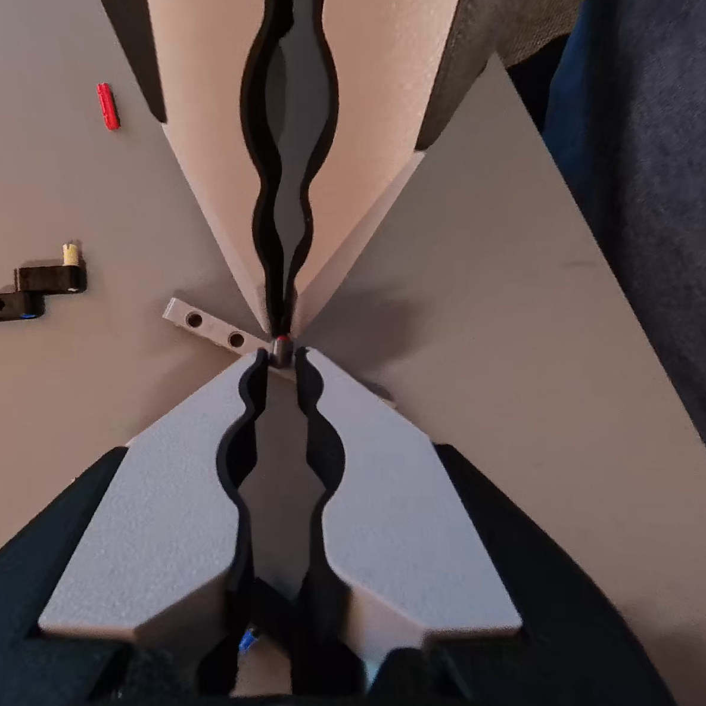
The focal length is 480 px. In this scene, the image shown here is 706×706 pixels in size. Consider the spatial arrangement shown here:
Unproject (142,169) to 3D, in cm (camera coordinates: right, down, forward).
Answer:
(-7.9, -6.6, 17.4)

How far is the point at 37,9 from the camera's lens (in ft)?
0.575

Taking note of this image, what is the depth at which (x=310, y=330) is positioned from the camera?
0.175m

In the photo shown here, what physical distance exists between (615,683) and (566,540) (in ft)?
0.432

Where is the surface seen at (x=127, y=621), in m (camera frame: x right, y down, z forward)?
(-0.030, 0.036, 0.056)

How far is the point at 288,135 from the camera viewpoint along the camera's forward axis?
0.604 ft

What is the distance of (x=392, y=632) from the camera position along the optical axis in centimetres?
6.3

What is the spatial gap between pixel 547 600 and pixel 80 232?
0.586 ft

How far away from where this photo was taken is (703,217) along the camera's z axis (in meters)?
0.191

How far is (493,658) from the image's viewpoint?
0.195 ft

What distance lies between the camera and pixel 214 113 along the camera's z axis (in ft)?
0.360

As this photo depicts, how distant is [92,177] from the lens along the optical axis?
170mm

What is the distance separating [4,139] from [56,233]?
40 mm

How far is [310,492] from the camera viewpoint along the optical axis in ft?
0.548

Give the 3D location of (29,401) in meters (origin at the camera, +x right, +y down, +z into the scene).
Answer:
(-0.117, 0.017, 0.155)
